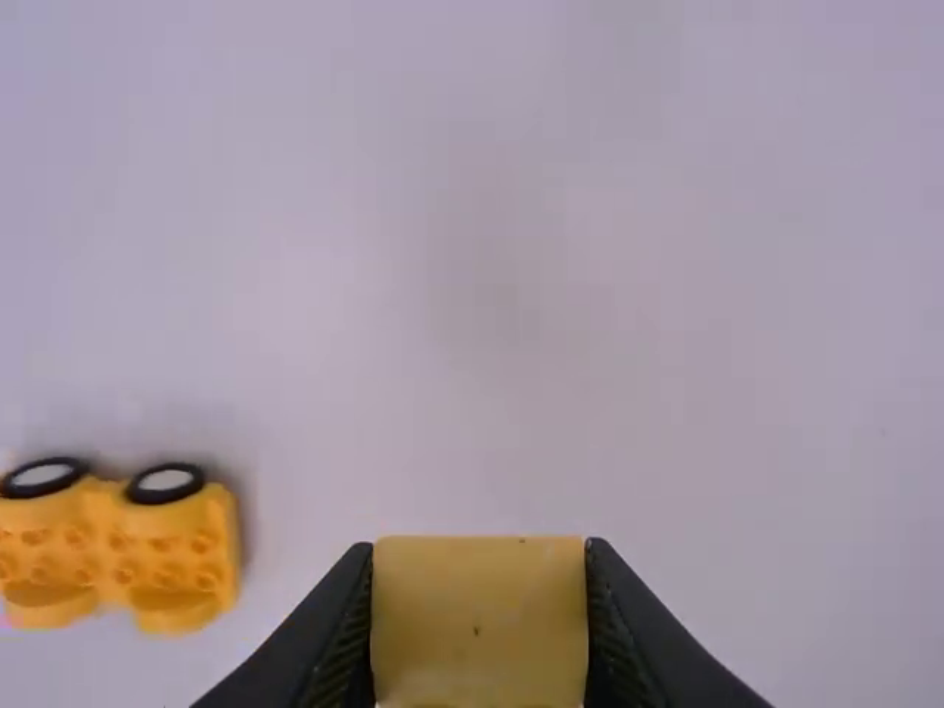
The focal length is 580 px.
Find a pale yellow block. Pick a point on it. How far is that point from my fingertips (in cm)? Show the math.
Where the fingertips would meet: at (478, 573), depth ≈ 9.5 cm
Pale yellow block: at (480, 618), depth ≈ 8.3 cm
Forward = object depth - fingertip depth = 8.3 - 9.5 = -1.2 cm
Right of the fingertips ≈ 0.0 cm
Down from the fingertips ≈ 0.2 cm
Total distance = √(forward² + right² + down²) = √((-1.2)² + 0.0² + 0.2²) = 1.2 cm
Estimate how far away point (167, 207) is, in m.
0.202
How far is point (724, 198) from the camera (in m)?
0.198
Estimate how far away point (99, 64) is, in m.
0.189
